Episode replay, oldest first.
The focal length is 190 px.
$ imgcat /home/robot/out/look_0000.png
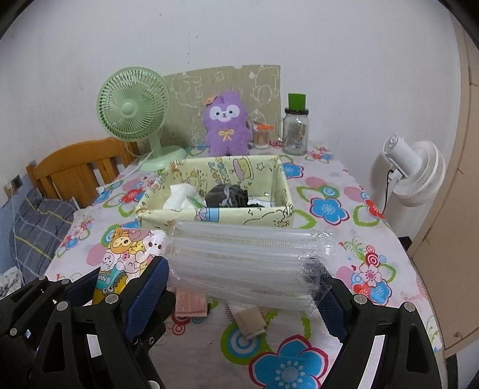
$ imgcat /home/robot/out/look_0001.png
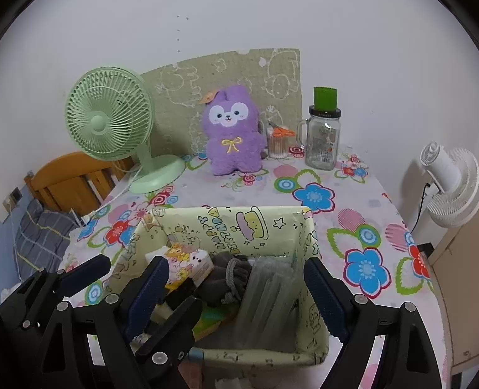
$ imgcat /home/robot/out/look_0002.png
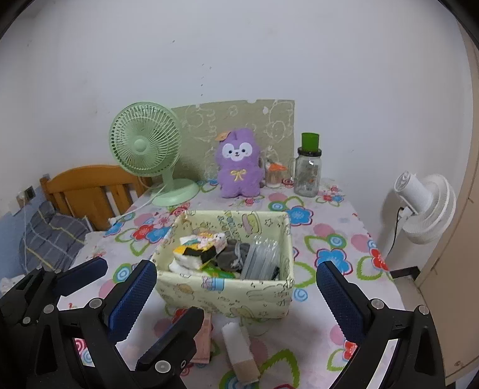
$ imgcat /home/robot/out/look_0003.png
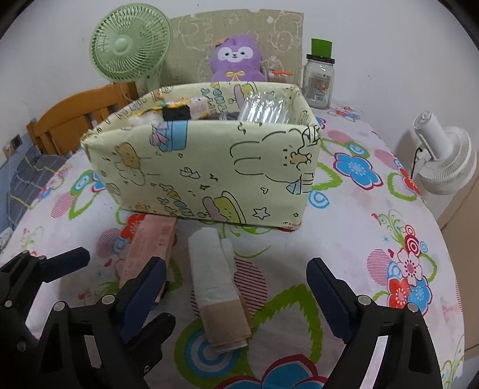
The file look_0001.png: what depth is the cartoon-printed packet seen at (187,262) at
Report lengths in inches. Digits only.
6.6
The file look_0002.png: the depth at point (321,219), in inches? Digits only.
18.1
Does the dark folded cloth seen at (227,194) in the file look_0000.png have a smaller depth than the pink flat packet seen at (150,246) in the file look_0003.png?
no
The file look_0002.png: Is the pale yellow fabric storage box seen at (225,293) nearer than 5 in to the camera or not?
no
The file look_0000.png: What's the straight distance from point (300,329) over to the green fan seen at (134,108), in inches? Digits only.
21.8
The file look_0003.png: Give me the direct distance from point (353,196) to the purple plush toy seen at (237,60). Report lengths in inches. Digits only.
16.4
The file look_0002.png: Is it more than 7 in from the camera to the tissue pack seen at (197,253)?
yes
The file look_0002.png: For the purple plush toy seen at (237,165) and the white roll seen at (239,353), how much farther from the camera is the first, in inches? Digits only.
14.7
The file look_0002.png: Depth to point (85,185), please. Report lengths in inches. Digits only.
29.4
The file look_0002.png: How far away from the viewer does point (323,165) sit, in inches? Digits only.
25.7
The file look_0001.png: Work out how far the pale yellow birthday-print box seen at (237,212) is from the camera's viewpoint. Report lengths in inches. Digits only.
8.1
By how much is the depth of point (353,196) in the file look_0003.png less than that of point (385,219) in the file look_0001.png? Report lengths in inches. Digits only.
3.0
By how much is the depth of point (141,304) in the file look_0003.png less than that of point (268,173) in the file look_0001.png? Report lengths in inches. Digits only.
14.4
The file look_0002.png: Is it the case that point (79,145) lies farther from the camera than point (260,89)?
yes
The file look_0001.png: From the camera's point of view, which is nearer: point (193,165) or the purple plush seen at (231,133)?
purple plush seen at (231,133)
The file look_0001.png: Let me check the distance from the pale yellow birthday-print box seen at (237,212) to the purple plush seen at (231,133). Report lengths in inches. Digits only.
10.0
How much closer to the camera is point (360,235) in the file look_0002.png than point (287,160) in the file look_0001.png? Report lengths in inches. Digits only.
3.3
